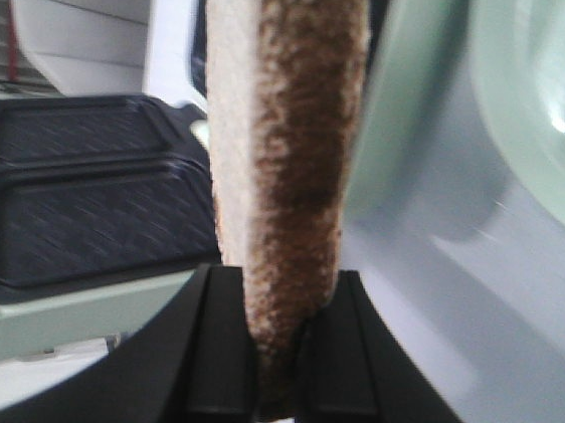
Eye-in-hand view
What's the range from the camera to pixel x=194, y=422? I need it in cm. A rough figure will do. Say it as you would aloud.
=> Eight centimetres.
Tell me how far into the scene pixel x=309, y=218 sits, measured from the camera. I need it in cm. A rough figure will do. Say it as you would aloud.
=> Eight centimetres.
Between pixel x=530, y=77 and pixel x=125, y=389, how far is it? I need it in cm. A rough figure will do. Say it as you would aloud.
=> Twenty-one centimetres.
